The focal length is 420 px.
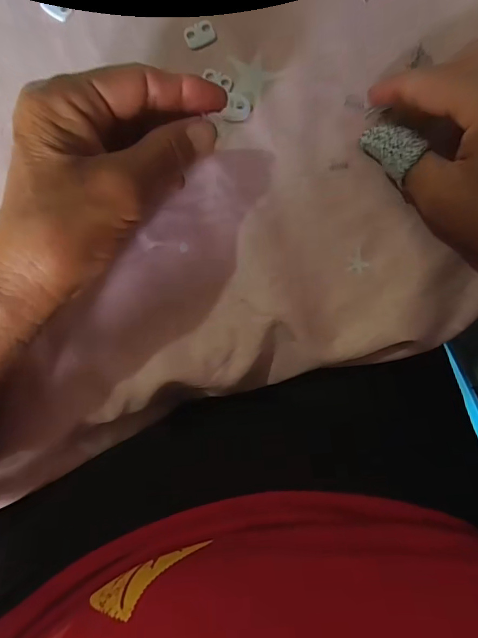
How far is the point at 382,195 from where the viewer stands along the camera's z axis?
0.255m

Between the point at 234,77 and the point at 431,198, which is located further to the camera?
the point at 234,77

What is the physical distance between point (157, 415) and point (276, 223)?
148mm

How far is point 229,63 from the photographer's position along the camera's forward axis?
0.841 ft

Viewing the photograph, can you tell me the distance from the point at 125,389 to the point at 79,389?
0.092ft

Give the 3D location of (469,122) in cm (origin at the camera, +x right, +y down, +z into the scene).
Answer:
(10.9, -9.3, 20.0)

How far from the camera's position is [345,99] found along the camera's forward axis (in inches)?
10.20

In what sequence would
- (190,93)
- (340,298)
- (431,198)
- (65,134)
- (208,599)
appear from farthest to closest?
1. (340,298)
2. (431,198)
3. (190,93)
4. (65,134)
5. (208,599)

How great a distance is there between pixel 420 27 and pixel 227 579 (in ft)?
1.047

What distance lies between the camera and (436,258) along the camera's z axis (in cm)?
24.8

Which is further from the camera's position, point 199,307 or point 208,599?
point 199,307

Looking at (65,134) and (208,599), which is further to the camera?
(65,134)

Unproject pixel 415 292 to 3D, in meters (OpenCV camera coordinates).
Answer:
(0.101, -0.015, 0.242)

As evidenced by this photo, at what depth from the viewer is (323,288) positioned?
0.819 ft

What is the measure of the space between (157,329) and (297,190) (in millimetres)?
117

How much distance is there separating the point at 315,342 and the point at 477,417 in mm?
471

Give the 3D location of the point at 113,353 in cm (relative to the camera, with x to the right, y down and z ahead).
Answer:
(-7.2, 2.0, 24.2)

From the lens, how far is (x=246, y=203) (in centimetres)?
25.0

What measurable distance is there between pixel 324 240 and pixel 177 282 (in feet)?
0.300

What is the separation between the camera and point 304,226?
0.827 ft

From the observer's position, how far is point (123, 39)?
0.259 meters

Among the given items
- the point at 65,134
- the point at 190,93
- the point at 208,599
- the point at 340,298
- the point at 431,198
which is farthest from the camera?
the point at 340,298

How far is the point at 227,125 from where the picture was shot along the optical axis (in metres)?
0.253
